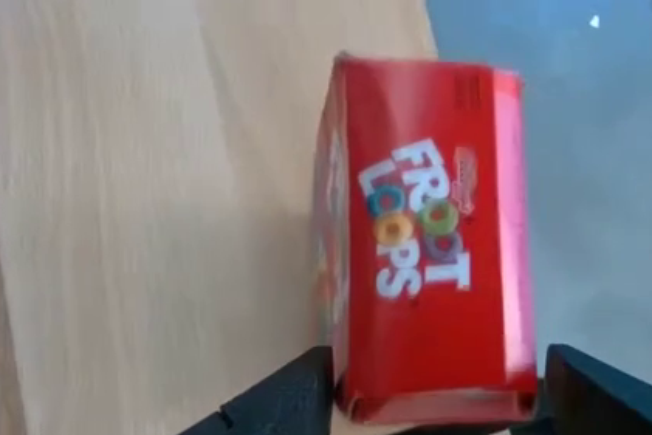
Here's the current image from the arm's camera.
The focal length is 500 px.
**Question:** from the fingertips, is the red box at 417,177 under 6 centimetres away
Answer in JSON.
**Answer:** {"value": true}

